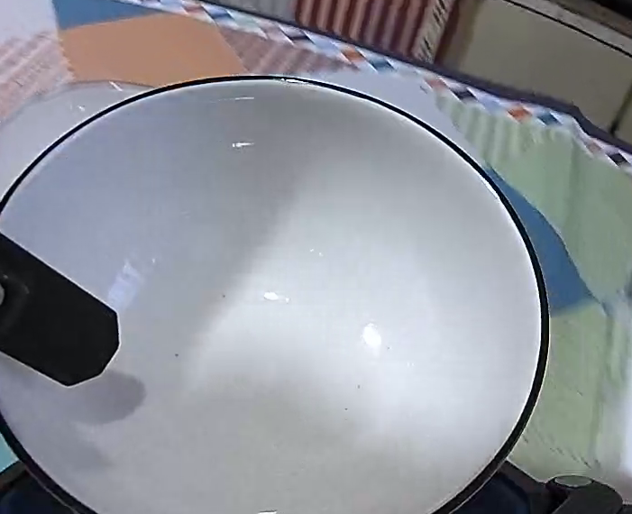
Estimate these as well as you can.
how far apart point (550,135) and point (76,17)
I need it in cm.
I get 37.6 centimeters.
how far apart point (221,361) and point (585,2)
I need it in cm.
I get 118.6 centimeters.
how far apart point (353,289) and point (491,384)
I need it in cm.
I get 4.4 centimeters.
Figure out whether point (221,361) or point (76,17) is nearer the camera.
Point (221,361), I think.
What's the depth to point (491,384), in cm?
The depth is 12.6 centimeters.
